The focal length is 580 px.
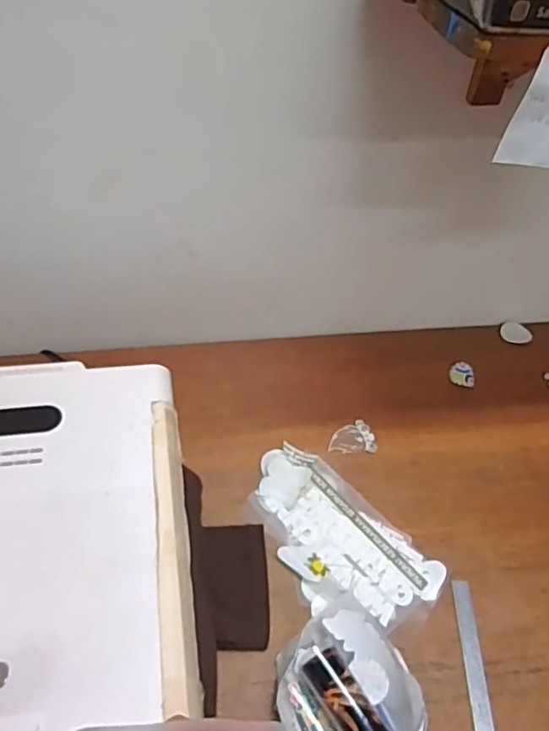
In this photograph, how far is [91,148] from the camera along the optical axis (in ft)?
2.827

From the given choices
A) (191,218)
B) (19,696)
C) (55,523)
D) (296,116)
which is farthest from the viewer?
(191,218)

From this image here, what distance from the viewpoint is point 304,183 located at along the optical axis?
0.963 metres

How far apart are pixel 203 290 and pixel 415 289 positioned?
427mm

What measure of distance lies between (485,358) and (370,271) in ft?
0.947

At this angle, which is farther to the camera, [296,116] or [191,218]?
[191,218]

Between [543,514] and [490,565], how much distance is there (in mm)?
142

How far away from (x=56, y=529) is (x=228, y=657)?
282mm

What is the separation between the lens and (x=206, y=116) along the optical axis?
82.1 centimetres

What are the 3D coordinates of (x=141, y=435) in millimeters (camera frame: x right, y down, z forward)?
(-172, 91, 756)

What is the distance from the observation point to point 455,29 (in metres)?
0.500

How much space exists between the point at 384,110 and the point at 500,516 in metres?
0.665

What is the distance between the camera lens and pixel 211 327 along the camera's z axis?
1.121 metres

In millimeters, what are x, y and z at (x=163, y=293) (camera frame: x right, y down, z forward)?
(-197, -128, 1035)

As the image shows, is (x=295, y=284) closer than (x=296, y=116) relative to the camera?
No

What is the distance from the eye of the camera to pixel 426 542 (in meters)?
0.893

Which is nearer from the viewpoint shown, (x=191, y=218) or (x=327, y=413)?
(x=191, y=218)

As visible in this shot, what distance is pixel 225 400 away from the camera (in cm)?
102.6

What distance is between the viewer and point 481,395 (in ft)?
3.616

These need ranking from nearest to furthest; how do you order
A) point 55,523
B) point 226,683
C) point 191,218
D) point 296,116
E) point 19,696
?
point 19,696
point 55,523
point 226,683
point 296,116
point 191,218

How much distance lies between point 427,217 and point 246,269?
13.69 inches

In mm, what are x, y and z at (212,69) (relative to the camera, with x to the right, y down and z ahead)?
(-82, -391, 773)

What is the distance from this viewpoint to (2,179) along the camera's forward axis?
88.3 cm
